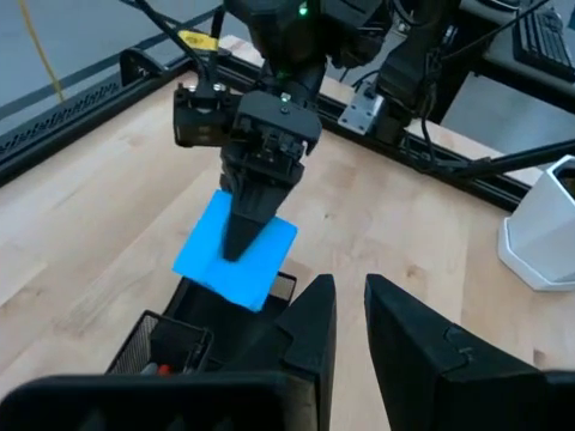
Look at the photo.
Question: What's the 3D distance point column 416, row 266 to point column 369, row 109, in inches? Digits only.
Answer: 12.9

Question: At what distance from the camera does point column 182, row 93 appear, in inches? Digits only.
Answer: 11.8

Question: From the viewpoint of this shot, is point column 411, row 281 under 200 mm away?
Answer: No

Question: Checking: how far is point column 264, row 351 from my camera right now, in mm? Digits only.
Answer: 65

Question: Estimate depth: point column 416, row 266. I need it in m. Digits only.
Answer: 0.493

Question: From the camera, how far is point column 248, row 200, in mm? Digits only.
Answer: 307

